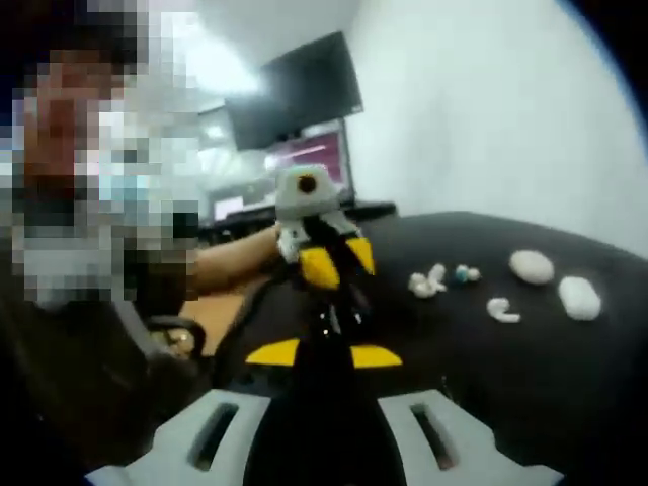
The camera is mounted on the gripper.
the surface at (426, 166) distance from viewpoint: 35.7 inches
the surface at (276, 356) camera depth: 3.5 inches
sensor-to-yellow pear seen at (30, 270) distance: not visible
